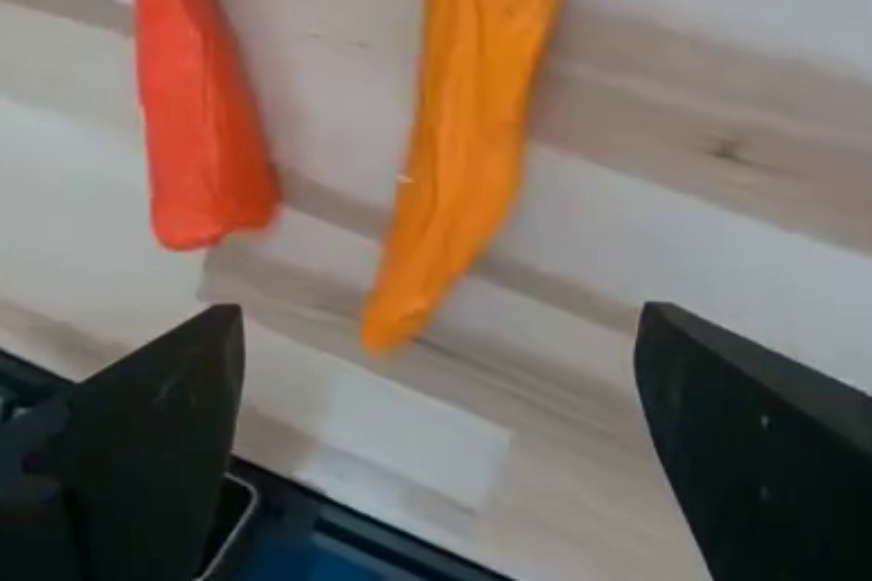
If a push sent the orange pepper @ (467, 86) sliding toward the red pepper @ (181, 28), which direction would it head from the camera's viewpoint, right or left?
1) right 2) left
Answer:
2) left
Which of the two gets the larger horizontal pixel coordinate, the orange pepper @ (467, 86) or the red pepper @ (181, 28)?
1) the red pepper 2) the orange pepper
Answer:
2) the orange pepper
